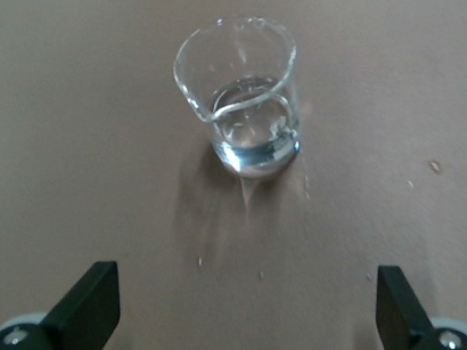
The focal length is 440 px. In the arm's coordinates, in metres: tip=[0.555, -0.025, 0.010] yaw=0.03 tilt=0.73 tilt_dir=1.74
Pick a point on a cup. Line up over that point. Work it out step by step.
Cup: pixel (234, 66)
Spot straight below the gripper: (259, 285)
Offset right in the image ≈ -0.016 m
Offset up in the image ≈ 0.117 m
Image right, in the arm's axes = (cos(yaw), sin(yaw)) = (cos(0.03), sin(0.03)) = (1.000, 0.030)
Image up, in the arm's axes = (-sin(yaw), cos(yaw)) = (-0.030, 1.000)
Move = offset right · image right + offset up · image up = -0.016 · (1.000, 0.030) + 0.117 · (-0.030, 1.000) = (-0.020, 0.117) m
Target = tip + move = (0.555, -0.025) + (-0.020, 0.117) = (0.535, 0.092) m
Length of the move = √((-0.020)² + 0.117²) = 0.119 m
Already lined up (within 0.02 m)? 0.119 ≥ 0.02, so no
